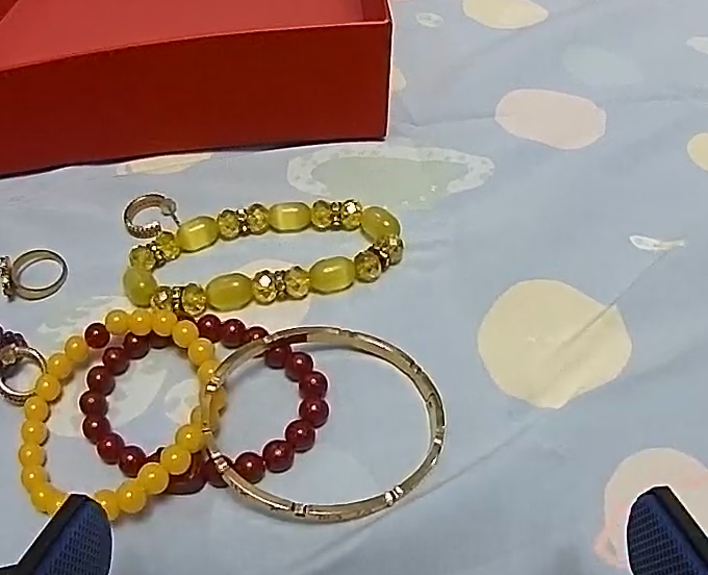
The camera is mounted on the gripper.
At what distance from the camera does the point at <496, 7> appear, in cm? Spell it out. thirty-two centimetres
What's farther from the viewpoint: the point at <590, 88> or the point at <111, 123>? the point at <590, 88>
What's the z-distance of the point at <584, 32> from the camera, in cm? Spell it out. thirty-one centimetres
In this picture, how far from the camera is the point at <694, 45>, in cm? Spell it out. thirty-one centimetres
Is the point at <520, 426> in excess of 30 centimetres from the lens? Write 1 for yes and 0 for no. 0
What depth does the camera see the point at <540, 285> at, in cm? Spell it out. nineteen centimetres
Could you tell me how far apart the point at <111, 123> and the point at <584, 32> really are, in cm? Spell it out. twenty-four centimetres
